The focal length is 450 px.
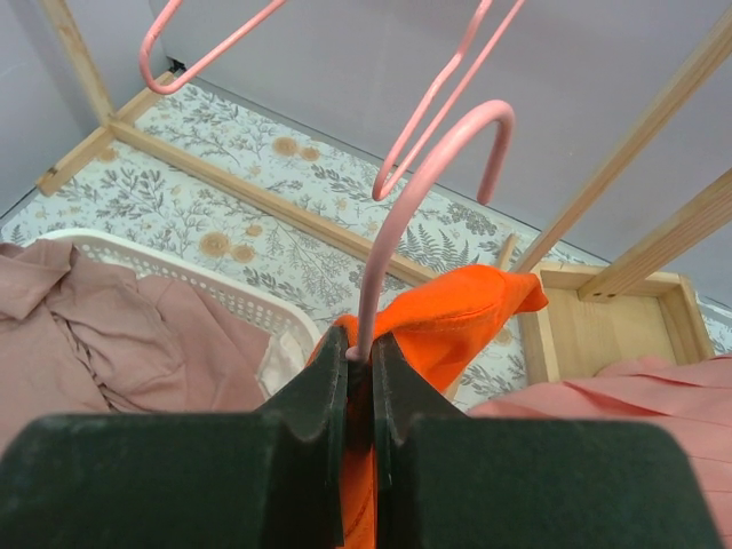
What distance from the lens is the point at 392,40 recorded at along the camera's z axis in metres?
0.57

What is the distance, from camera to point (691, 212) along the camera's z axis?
45.1cm

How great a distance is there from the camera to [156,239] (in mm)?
594

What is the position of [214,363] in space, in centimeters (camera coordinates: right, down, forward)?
(-15.7, 8.6, 46.2)

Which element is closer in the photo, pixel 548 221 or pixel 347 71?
pixel 347 71

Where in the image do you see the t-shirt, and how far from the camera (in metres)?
[458, 315], 0.154 metres

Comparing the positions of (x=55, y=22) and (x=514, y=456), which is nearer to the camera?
(x=514, y=456)

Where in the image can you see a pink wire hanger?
(368, 287)

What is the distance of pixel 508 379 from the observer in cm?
57.1

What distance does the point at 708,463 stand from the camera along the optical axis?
1.089ft

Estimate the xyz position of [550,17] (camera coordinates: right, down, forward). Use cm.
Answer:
(19.7, -28.0, 47.4)

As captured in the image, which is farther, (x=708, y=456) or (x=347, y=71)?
(x=347, y=71)

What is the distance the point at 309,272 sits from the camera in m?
0.60

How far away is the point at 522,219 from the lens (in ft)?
2.34

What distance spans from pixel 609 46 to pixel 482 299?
455 mm

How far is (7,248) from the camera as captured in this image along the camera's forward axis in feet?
1.49

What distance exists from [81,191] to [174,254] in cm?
16.8

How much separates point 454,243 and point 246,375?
1.160ft

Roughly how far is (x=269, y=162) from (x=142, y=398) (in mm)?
396
